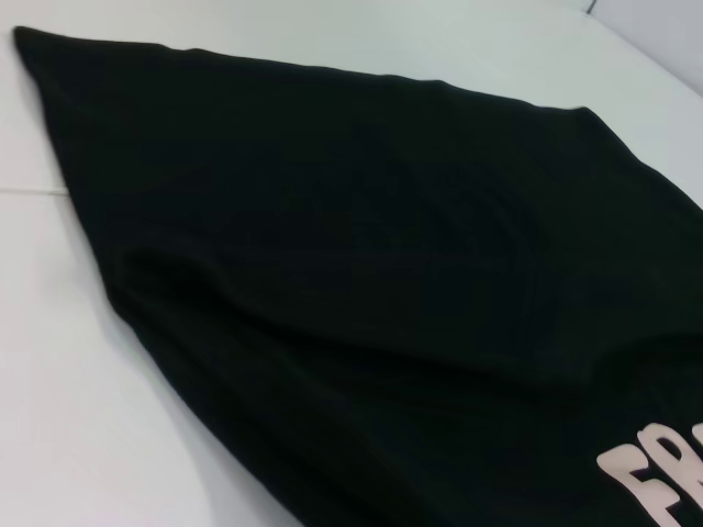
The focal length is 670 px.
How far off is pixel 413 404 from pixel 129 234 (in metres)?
0.141

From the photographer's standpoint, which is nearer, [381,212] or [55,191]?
[55,191]

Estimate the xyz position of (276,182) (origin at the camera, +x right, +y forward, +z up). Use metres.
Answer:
(-0.037, 0.368, 0.046)

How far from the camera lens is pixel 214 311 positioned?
0.273 m

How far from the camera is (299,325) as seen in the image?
0.934 ft

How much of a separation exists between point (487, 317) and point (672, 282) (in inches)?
7.45

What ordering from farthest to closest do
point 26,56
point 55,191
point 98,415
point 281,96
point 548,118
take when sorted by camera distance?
point 548,118
point 281,96
point 26,56
point 55,191
point 98,415

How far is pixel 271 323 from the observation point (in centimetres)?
27.8

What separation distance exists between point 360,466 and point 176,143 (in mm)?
207

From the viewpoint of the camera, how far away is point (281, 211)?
0.350 metres

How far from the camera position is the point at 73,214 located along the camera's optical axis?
11.45 inches

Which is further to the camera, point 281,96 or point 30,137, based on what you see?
point 281,96

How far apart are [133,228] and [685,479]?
271mm

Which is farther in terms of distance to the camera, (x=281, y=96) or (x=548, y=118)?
(x=548, y=118)

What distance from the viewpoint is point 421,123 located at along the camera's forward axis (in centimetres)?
50.6

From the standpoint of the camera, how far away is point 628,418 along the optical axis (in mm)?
322

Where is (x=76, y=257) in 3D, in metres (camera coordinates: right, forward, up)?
(-0.108, 0.272, 0.004)

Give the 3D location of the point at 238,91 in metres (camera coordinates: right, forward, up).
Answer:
(-0.068, 0.433, 0.113)

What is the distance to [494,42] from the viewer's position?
75.8 centimetres

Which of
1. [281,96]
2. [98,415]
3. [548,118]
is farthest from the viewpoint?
[548,118]

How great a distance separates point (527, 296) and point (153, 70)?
0.855 ft

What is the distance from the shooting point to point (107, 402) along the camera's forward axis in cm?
22.8

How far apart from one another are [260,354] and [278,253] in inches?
2.88
